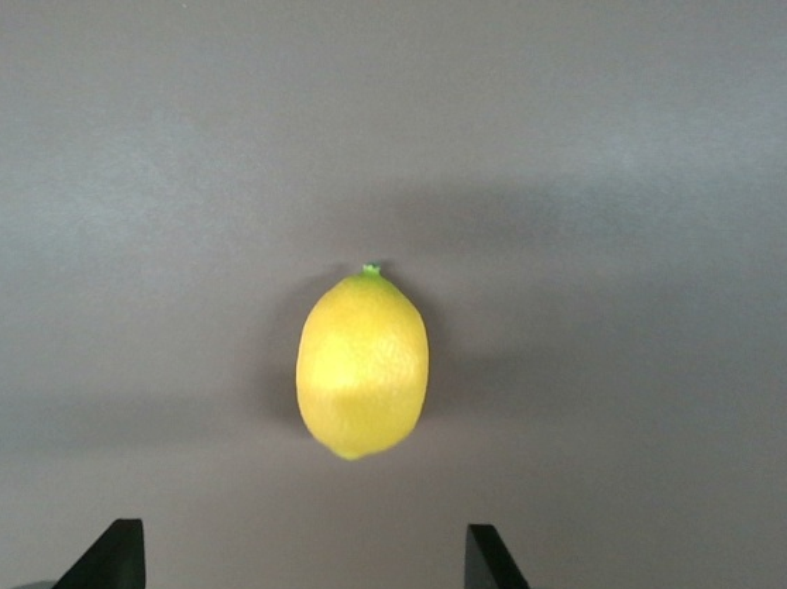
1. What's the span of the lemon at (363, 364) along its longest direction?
3.6 inches
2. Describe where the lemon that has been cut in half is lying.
The lemon isn't cut in half; it is whole and lying on a plain grey surface.
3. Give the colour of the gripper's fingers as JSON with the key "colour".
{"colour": "black"}
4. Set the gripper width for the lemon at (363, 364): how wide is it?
2.4 inches
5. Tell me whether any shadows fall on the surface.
Yes, there are shadows.
